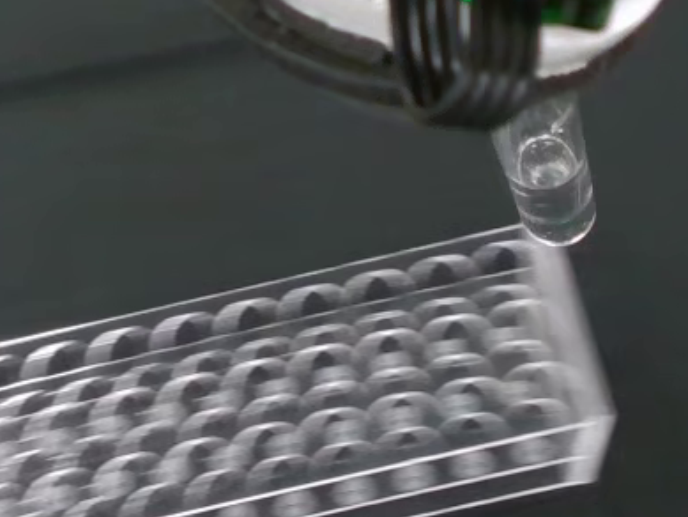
Q1. How far apart are the rack at 246,418 and point 519,447 in real space, point to point? Give it in cm. Number only.
A1. 11.2

Q2. So how far is point 149,294 from point 129,486? Give it in cm. Number only.
A2. 9.0

Q3. How far back from the lens is point 85,316? Give it in cm. Number only.
A3. 48.7

Q4. For the log: distance between point 374,383 and point 356,208? Give it in cm. Number only.
A4. 8.9

Q5. Work out how far point 386,301 is from the camera's viewpoint. Give it in cm. Number only.
A5. 46.7

Q6. please estimate depth for the rack at 246,418
Give it in cm. Number only.
A6. 45.1

